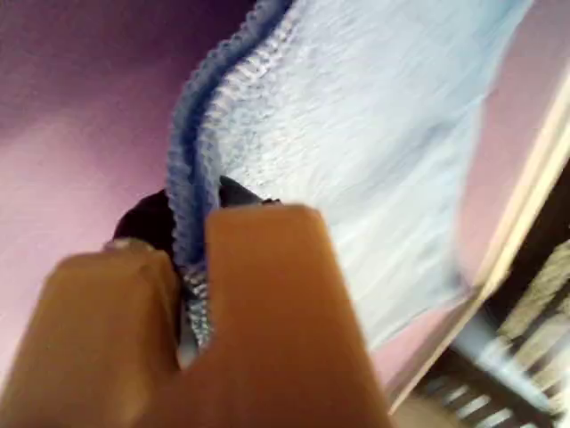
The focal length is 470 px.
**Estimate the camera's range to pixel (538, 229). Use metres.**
0.581 metres

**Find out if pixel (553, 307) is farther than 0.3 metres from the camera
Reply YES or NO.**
YES

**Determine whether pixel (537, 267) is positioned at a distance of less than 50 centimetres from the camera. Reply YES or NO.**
NO

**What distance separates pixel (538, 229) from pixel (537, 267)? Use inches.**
3.1 inches

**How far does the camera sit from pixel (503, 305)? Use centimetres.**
75.8 centimetres

